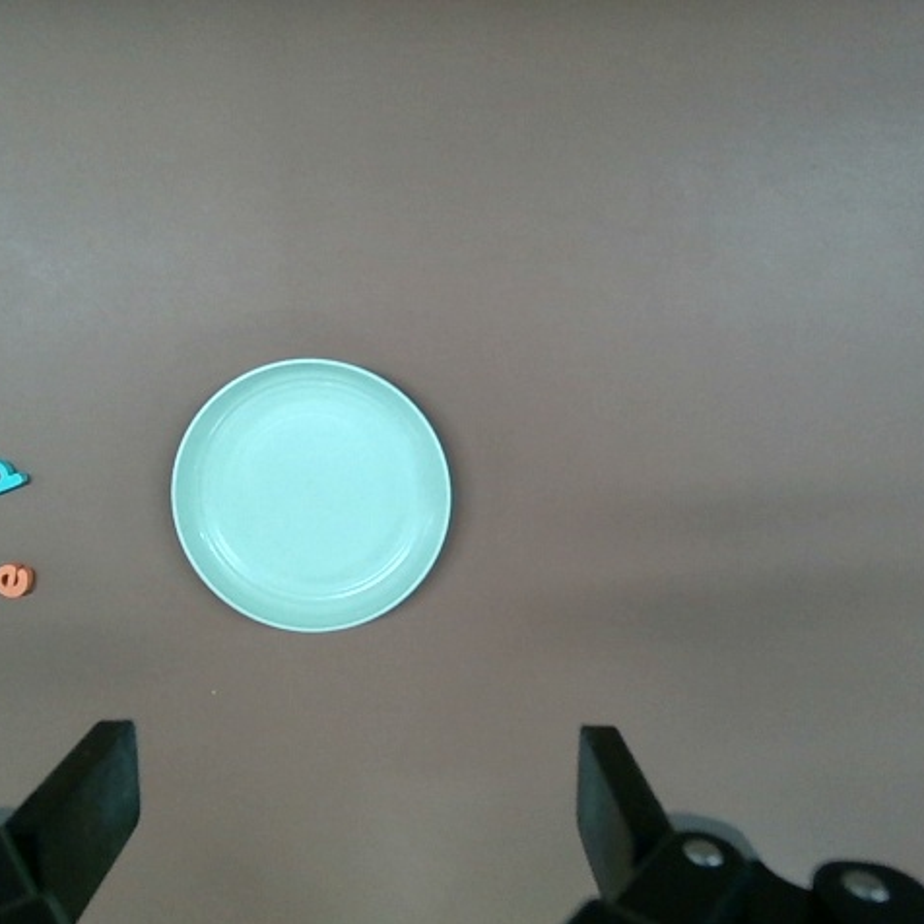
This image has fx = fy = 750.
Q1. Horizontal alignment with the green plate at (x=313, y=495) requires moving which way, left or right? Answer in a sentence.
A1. Relative to the gripper, the green plate at (x=313, y=495) is on the left.

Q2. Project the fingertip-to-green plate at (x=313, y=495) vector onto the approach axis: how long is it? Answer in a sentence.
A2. The gripper's remaining advance to be level with the green plate at (x=313, y=495) is 39.6 centimeters.

